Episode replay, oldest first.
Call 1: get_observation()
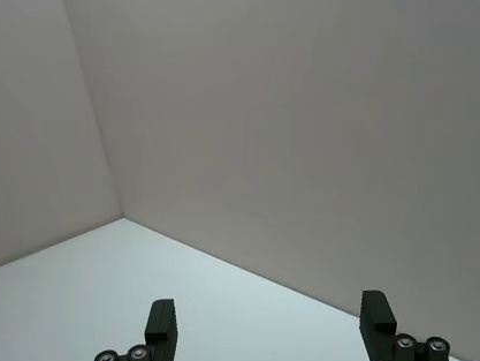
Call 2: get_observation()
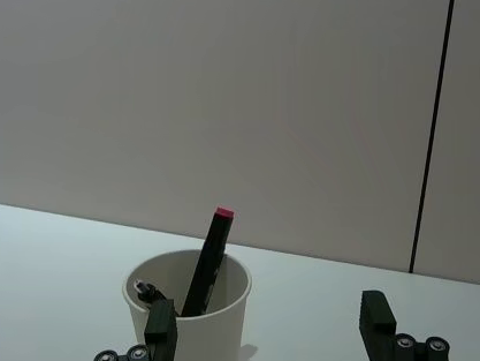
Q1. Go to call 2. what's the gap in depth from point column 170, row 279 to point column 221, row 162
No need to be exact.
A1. around 21 cm

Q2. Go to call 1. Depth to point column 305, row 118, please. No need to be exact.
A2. around 48 cm

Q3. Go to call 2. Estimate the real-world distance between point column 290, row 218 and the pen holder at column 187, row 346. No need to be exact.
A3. around 29 cm

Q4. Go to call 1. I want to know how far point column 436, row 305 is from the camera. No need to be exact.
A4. around 43 cm

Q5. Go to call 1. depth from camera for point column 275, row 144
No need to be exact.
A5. around 53 cm

